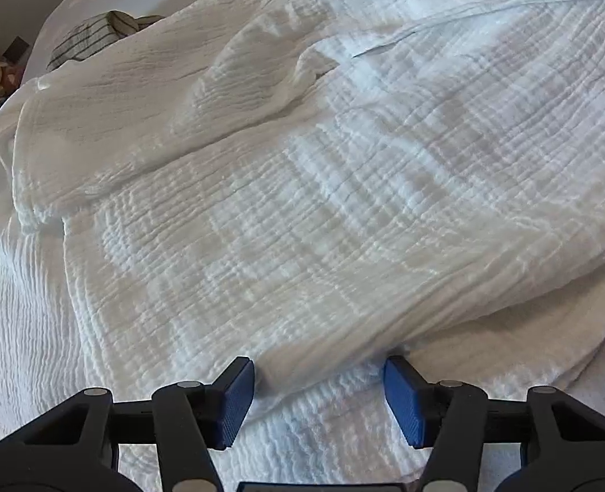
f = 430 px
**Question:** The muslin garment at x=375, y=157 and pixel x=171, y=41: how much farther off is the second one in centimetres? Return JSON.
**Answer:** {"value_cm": 11.7}

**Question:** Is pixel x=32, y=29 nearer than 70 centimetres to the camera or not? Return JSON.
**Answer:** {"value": false}

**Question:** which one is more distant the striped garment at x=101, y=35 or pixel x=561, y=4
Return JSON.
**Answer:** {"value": "striped garment at x=101, y=35"}

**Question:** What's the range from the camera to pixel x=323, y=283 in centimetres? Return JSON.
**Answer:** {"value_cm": 18.4}

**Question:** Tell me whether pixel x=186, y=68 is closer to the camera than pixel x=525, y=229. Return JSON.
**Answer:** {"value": false}

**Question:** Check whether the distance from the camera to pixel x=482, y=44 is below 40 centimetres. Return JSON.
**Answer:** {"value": true}

